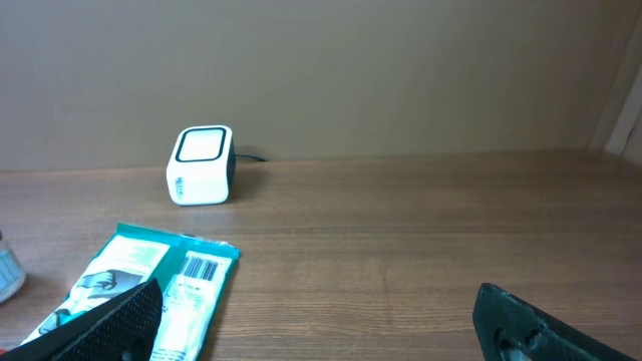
For the next grasp on the green-lidded jar @ (x=14, y=275), shift left or shift right?
Left

From the fingertips, how far forward (along the gripper axis) is the green-lidded jar @ (x=14, y=275)? (Unit: inches)
~7.8 inches

What's the distance from my viewpoint to the green packet @ (x=145, y=254)? (Unit: inches)
~13.7 inches

How far do I shift left or right to line up with the green packet @ (x=145, y=254)? (Unit: inches)
Left: 7.4 inches

